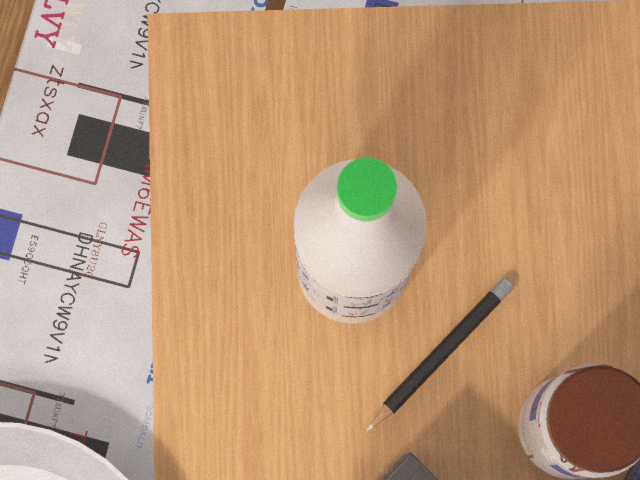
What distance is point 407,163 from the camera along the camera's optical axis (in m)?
1.114

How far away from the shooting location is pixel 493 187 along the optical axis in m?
1.112

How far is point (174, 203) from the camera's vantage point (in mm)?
1109

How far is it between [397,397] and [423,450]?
4.1 centimetres

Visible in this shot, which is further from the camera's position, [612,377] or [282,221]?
[282,221]

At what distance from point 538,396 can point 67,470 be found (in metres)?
0.315

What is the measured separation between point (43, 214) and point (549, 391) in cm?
37.1

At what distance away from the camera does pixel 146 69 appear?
3.688 feet

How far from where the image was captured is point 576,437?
0.955 m

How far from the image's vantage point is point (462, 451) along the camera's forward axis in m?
1.084

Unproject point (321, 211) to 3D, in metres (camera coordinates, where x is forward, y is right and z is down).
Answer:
(0.884, 0.001, -0.016)

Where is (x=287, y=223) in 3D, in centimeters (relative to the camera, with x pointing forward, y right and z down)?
(110.7, -2.2, -1.1)

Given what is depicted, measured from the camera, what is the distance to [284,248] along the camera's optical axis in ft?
3.625

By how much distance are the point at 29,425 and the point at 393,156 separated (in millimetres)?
307

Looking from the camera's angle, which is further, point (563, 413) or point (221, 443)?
point (221, 443)

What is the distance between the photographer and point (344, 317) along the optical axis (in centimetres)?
106.3

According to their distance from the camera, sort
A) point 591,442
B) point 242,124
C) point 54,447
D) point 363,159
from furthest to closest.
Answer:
point 242,124 → point 54,447 → point 591,442 → point 363,159

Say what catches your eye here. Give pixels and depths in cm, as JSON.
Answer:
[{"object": "bottle", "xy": [357, 239], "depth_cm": 86.8}, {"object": "jar", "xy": [583, 423], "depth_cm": 95.6}]
